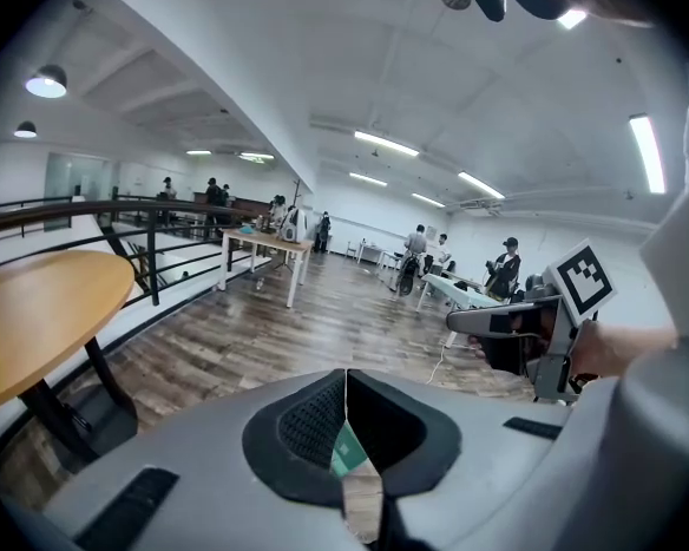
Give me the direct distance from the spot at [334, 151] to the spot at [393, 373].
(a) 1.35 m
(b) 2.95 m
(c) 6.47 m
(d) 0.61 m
(c)

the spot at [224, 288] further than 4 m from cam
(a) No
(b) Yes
(a)

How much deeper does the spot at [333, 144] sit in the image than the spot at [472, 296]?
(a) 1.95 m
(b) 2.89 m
(b)

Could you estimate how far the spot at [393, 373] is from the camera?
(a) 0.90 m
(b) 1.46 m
(b)

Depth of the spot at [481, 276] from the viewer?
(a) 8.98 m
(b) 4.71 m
(b)

